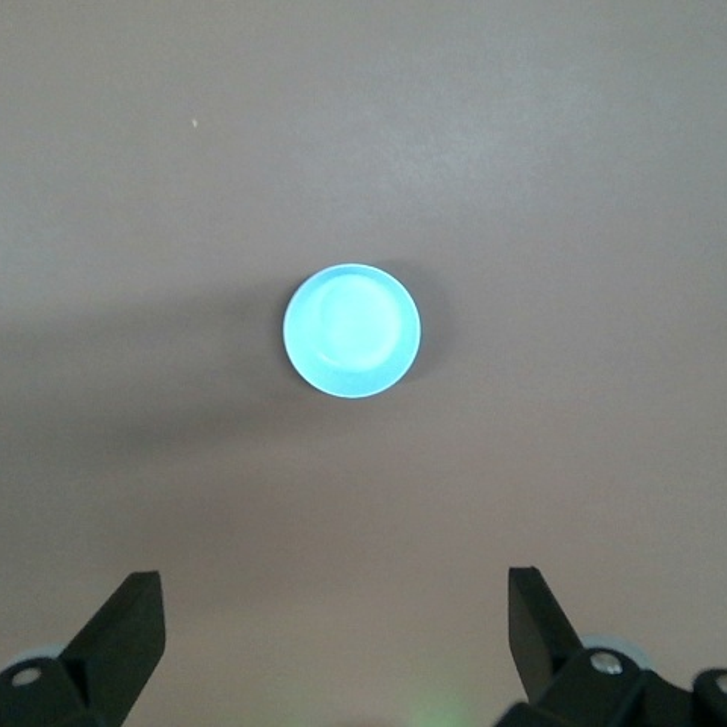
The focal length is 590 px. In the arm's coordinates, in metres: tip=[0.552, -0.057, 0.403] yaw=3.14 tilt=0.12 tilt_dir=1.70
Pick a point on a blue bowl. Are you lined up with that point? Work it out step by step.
Blue bowl: at (352, 326)
Where the gripper would land: (351, 330)
Gap right in the picture ≈ 0.001 m
Gap up in the picture ≈ 0.004 m
Picture right, in the arm's axes = (cos(yaw), sin(yaw)) = (cos(3.14), sin(3.14)) = (-1.000, 0.002)
Picture up, in the arm's axes = (-sin(yaw), cos(yaw)) = (-0.002, -1.000)
Move = gap right × picture right + gap up × picture up = 0.001 × (-1.000, 0.002) + 0.004 × (-0.002, -1.000) = (-0.001, -0.004) m
New position = tip + move = (0.552, -0.057) + (-0.001, -0.004) = (0.551, -0.061) m
Length of the move = √((-0.001)² + (-0.004)²) = 0.004 m
Lined up (within 0.02 m)? 0.004 < 0.02, so yes
